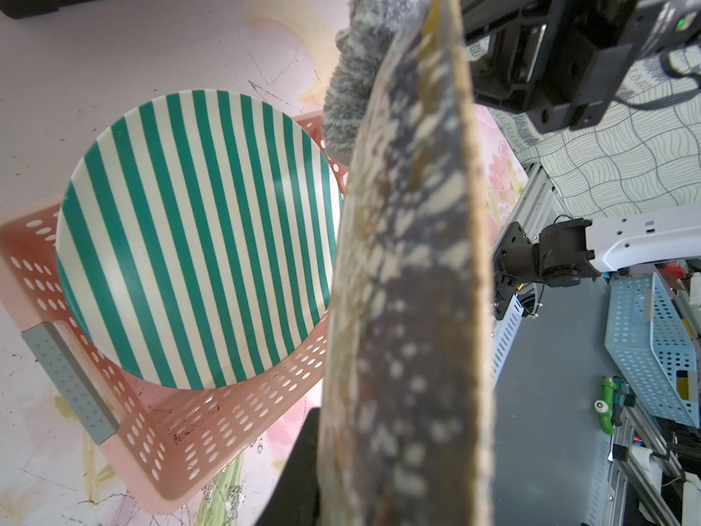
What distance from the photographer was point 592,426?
1.987ft

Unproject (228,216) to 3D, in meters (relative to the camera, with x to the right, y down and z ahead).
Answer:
(-0.108, -0.039, 0.260)

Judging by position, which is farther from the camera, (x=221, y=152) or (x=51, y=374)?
(x=221, y=152)

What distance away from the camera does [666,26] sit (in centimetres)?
14.1

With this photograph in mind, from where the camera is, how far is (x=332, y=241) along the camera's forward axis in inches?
13.61

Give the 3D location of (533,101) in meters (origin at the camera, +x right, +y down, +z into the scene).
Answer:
(0.115, -0.095, 0.184)

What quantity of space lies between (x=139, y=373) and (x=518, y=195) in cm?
69.0

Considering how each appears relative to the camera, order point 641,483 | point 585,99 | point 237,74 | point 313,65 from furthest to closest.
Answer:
point 641,483, point 313,65, point 237,74, point 585,99

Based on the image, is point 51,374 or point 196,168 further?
point 196,168

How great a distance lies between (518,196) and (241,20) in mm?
580

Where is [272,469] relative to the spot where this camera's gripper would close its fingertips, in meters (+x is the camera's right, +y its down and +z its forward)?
(-0.079, 0.148, 0.208)

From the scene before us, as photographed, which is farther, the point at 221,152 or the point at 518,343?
the point at 518,343

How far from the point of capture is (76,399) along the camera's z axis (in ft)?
0.592

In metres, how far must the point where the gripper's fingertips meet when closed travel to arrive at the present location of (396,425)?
0.054

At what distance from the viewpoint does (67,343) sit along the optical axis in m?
0.190

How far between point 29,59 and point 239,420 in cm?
34.9

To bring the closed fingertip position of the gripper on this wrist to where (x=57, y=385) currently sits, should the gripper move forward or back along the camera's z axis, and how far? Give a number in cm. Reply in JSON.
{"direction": "forward", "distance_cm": 8.1}

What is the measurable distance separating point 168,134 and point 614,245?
537 mm

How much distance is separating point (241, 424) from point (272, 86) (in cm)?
35.6

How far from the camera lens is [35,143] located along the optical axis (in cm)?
24.9

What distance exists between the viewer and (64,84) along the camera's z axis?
0.264 metres

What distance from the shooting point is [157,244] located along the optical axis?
22.7 cm

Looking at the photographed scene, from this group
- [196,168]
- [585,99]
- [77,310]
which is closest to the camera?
[585,99]

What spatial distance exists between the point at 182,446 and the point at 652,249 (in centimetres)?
57.3

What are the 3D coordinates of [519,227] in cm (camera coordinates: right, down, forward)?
(33.5, -6.6, 58.7)

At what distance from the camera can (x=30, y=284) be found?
188 millimetres

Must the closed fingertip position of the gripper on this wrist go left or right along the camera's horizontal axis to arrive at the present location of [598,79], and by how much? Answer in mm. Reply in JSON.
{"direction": "right", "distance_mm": 134}
